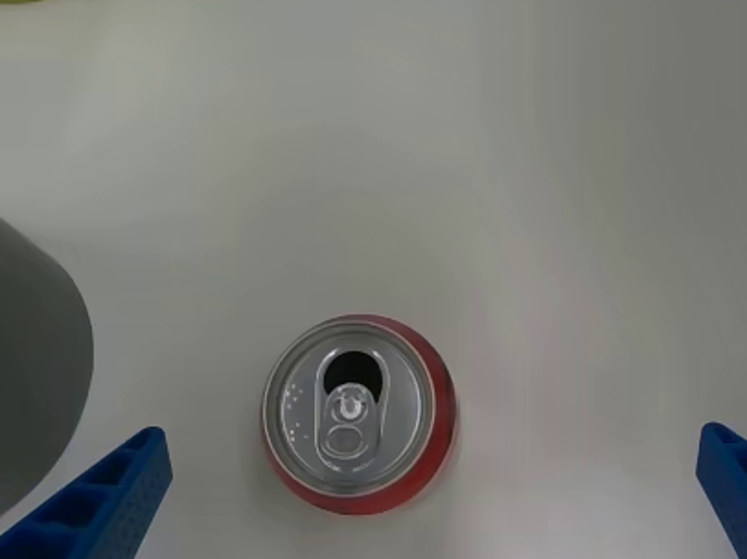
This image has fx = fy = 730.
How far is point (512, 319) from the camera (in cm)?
36.0
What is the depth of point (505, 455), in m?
0.338
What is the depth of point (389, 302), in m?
0.366
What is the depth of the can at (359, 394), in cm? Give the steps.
Real span ≈ 6.3 cm
Edges: (359, 315), (359, 513)
Span in the image = 513 − 315 = 198 px
Depth = focal length × real span ÷ span in the image = 730 × 6.3 ÷ 198 = 23.2 cm
